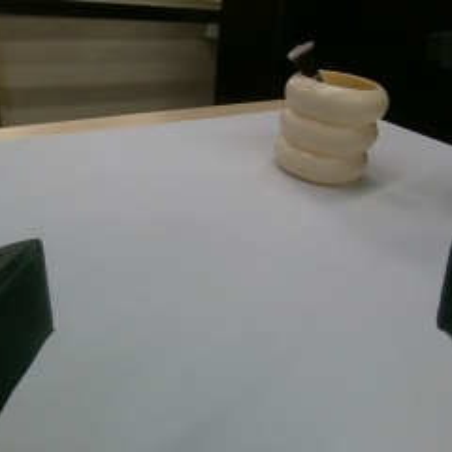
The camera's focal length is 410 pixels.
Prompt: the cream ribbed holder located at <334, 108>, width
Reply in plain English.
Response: The breadth of the cream ribbed holder located at <334, 108> is about 9.5 cm.

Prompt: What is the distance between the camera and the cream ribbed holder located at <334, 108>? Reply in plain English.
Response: Relative to the camera, the cream ribbed holder located at <334, 108> sits at a depth of 38.0 cm.

